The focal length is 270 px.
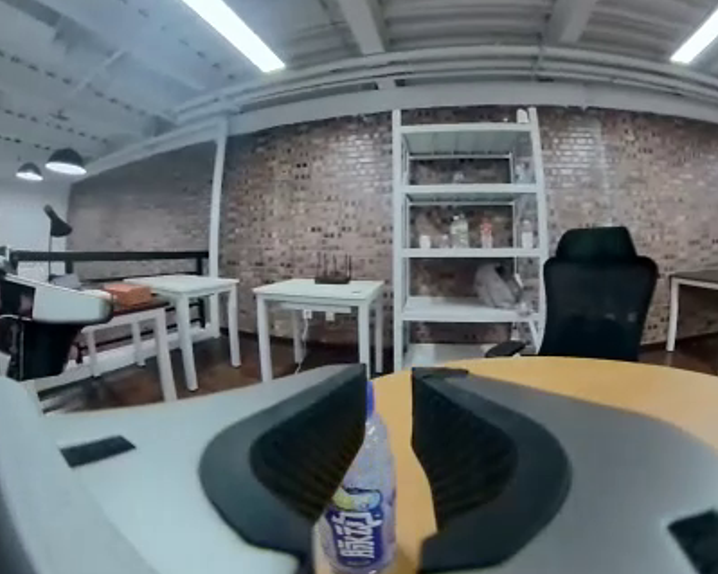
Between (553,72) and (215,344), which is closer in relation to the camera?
(553,72)

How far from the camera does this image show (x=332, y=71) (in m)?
1.824

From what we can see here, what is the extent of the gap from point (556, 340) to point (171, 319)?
3.154m

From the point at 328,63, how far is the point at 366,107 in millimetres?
543

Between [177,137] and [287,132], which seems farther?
[177,137]

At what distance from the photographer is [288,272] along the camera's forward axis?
257.8cm

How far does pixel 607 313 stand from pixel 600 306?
4.0cm

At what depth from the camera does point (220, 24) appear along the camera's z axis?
3.402ft

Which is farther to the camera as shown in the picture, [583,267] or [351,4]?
[351,4]

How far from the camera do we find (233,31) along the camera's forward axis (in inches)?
43.64

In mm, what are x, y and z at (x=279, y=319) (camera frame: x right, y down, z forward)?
(-771, 324, 2661)

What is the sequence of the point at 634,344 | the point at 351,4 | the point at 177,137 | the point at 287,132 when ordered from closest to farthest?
the point at 634,344, the point at 351,4, the point at 287,132, the point at 177,137

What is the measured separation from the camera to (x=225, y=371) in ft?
6.547

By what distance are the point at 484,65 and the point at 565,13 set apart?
71.9 centimetres

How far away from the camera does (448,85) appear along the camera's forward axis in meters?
1.887

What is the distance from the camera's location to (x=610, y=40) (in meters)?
1.130

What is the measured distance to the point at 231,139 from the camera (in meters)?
2.668

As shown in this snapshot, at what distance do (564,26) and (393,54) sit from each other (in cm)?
128.8

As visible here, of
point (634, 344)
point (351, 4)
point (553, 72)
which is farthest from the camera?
point (553, 72)

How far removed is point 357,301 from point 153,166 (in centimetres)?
381.0

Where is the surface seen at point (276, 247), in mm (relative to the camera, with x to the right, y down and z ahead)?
(-810, -369, 2594)

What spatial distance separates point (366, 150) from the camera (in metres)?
2.207

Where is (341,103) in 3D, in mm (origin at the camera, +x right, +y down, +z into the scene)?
(-208, -1725, 2214)
